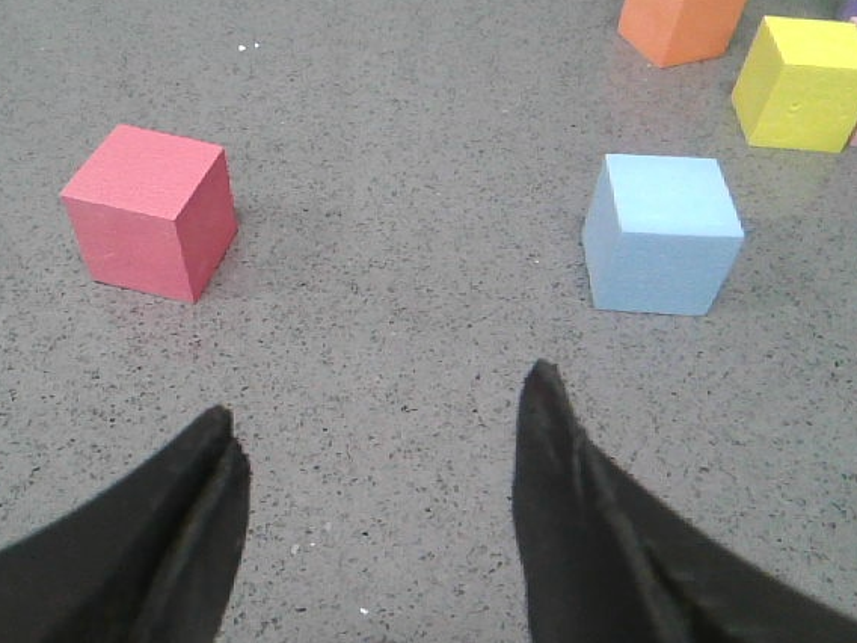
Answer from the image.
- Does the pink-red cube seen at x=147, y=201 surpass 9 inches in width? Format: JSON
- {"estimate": false}
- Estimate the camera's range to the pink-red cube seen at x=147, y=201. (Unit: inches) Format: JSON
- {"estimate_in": 14.0}
